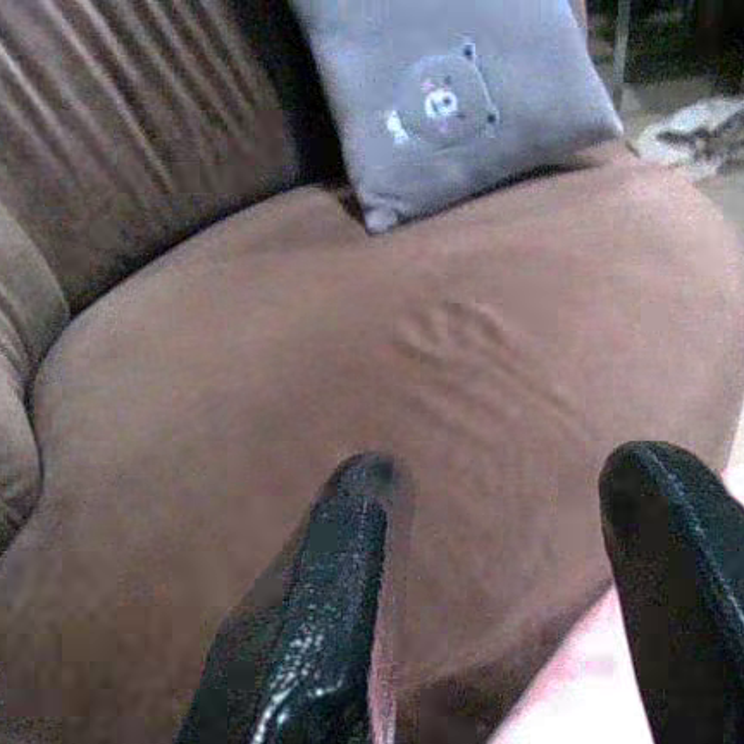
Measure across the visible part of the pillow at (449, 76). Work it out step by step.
Physical size ≈ 24.0 cm
Endpoints: (335, 117), (582, 29)
Apparent size = √((582 − 335)² + (117 − 29)²) = 262 px
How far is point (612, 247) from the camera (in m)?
0.544
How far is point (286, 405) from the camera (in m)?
0.424
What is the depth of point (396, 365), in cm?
43.6
